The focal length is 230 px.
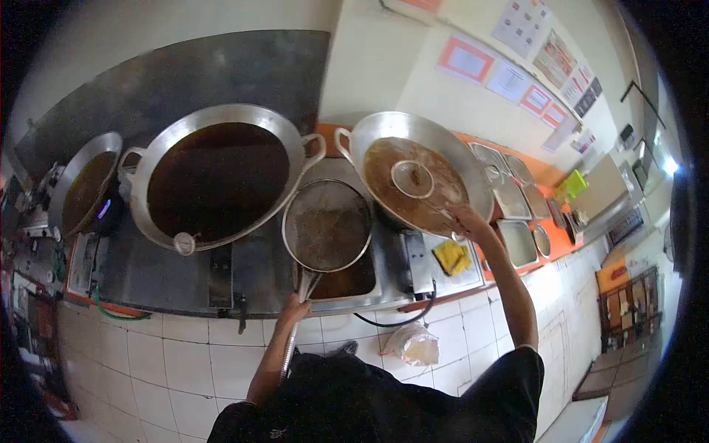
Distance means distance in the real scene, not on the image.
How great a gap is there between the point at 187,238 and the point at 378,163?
0.624 m

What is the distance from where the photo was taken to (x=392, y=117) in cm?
79.5

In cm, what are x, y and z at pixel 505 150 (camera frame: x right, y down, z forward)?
(110.8, -47.4, 118.7)

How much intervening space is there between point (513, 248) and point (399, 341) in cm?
93.0

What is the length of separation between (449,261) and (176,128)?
3.786 feet

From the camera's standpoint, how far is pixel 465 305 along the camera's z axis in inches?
63.62

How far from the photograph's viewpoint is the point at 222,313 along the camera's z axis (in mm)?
592

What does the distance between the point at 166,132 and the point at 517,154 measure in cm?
192.8

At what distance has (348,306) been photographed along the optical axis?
0.687 m

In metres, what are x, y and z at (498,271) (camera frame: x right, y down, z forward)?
(0.311, 0.103, 0.365)

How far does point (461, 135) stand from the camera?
114.0 centimetres

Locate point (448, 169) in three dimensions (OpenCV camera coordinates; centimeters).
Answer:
(42.3, -20.0, 81.0)

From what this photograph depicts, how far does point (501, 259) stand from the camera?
363mm

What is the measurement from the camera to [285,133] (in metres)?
0.663

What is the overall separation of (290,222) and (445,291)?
657 mm

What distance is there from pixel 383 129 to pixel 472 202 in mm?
426

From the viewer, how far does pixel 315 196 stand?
0.757 m

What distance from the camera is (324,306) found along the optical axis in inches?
24.79
